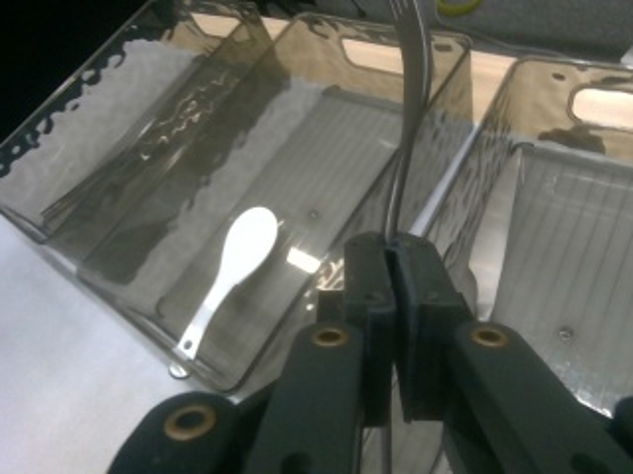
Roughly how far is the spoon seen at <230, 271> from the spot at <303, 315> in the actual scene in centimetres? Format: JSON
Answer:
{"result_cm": 10.3}
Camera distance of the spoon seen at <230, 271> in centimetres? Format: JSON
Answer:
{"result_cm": 31.4}
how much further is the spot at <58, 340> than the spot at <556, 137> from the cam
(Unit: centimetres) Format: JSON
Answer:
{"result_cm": 7.9}
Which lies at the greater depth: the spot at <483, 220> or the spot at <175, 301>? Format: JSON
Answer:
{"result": "spot at <175, 301>"}
